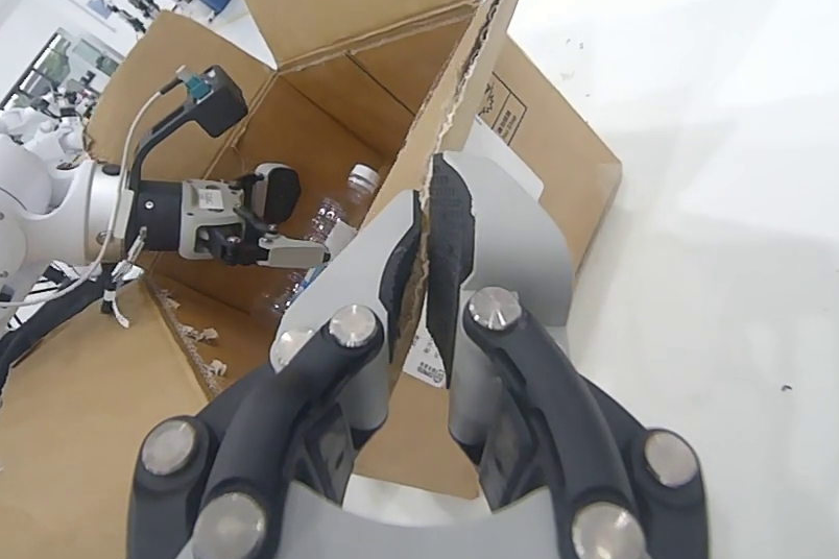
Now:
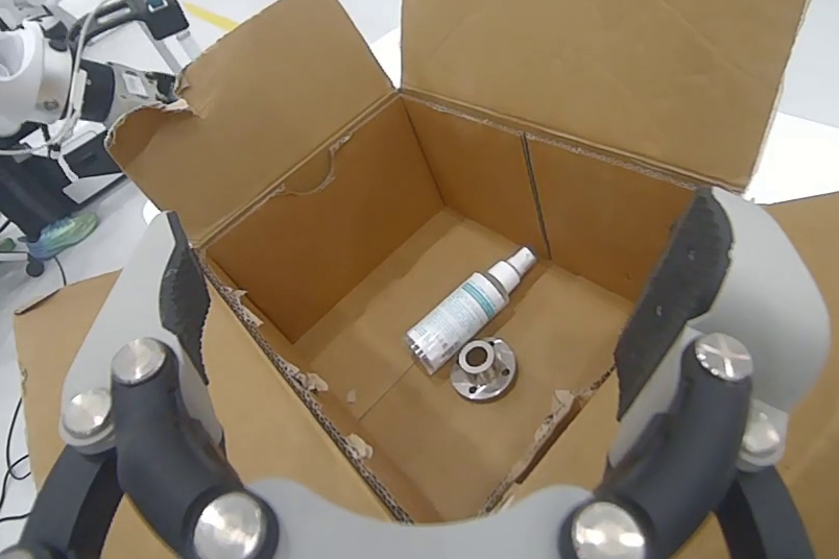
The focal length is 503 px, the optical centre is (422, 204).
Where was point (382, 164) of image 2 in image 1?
[295, 144]
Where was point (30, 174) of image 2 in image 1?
hidden
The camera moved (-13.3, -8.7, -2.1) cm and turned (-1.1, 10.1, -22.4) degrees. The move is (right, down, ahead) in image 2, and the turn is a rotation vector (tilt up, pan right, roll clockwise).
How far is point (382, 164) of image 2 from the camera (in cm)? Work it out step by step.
Same point in image 1: (295, 144)
Lens distortion: small
Corrected for the turn = (295, 144) rotated by (1.1, -10.1, 22.4) degrees = (234, 66)
Parallax in x = 234 − 382 = -148 px
Pixels from centre = 234 − 422 = -188 px
Depth = (focal length × move right − pixels from centre × move ahead) / parallax = (503 × (-13.3) − (-188) × (-2.1)) / (-148) = (-6689.9 − 394.8) / (-148) = -7084.7 / (-148) = 47.9 cm
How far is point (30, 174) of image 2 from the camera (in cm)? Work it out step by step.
Same point in image 1: hidden, so can't triangulate
Estimated depth ≈ 186.2 cm
